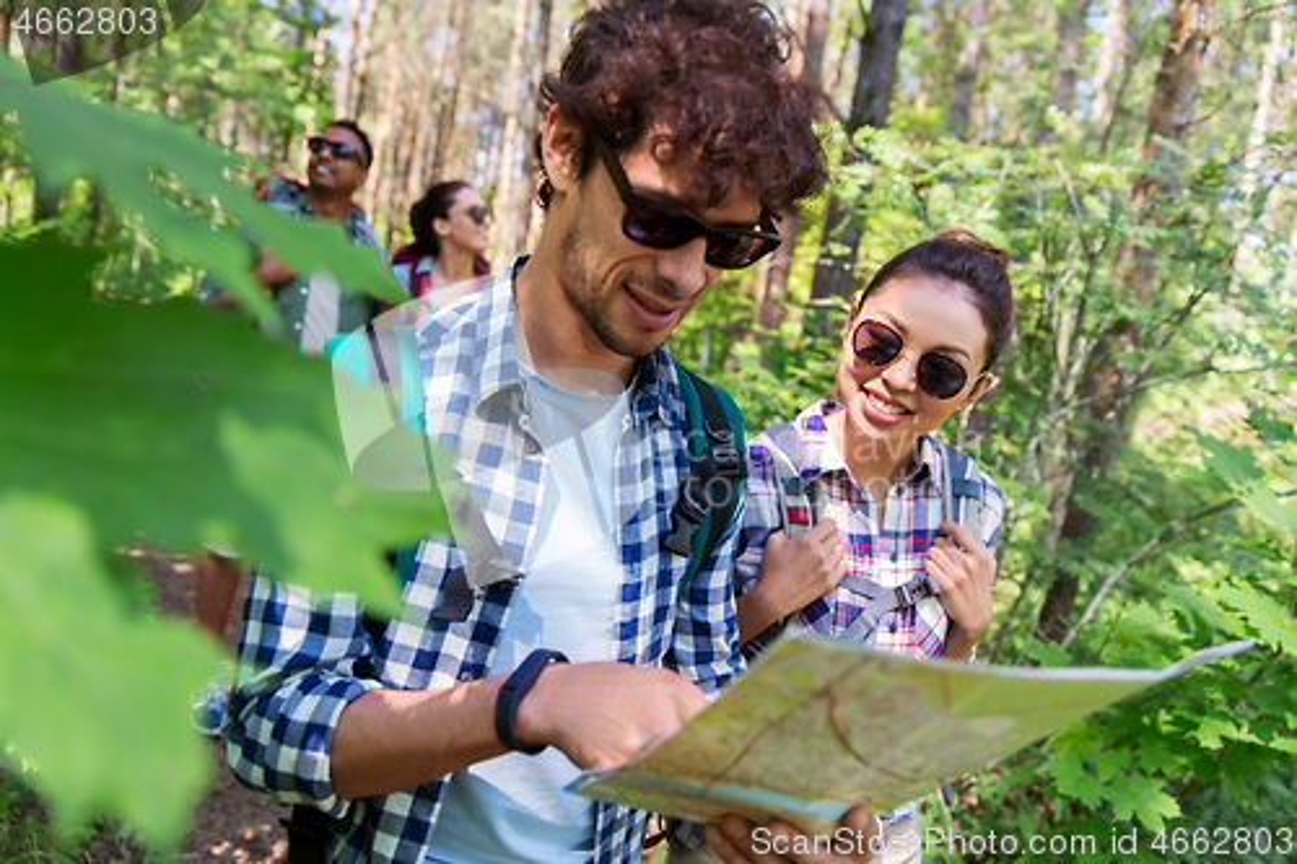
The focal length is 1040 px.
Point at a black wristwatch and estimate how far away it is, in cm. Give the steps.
Position in the image: (520, 691)
Endpoints: (501, 743), (540, 649)
Span in pixels = √((540 − 501)² + (743 − 649)²) = 102 px
Real span ≈ 6.2 cm
Distance from the camera = focal length × real span / span in pixels = 1040 × 6.2 / 102 = 63.2 cm
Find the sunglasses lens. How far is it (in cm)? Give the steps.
Position in the image: (657, 227)
Endpoints: (623, 219), (696, 234)
Span in pixels = √((696 − 623)² + (234 − 219)²) = 75 px
Real span ≈ 5.9 cm
Distance from the camera = focal length × real span / span in pixels = 1040 × 5.9 / 75 = 81.8 cm
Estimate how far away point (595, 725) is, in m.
0.603
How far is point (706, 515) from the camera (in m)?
0.858
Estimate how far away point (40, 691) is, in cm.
28.5
